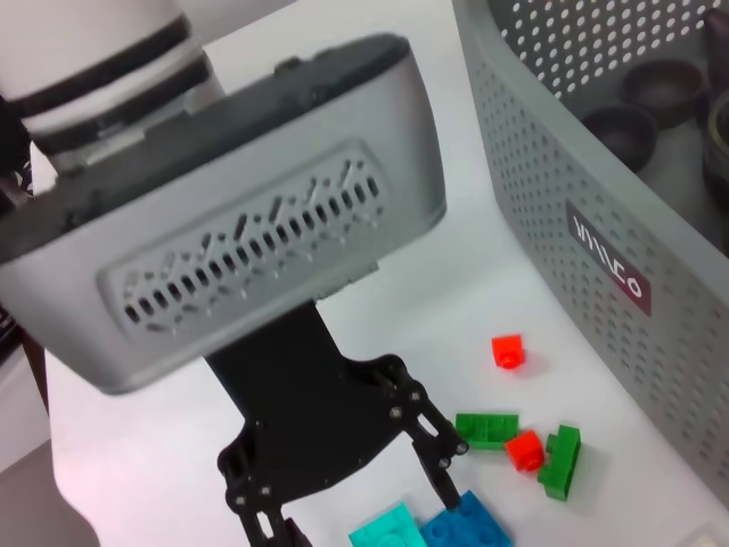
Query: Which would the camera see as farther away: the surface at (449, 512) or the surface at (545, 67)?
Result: surface at (545, 67)
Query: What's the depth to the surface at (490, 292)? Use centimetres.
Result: 40.3
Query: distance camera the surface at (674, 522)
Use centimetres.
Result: 30.4
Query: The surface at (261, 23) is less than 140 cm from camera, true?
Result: yes
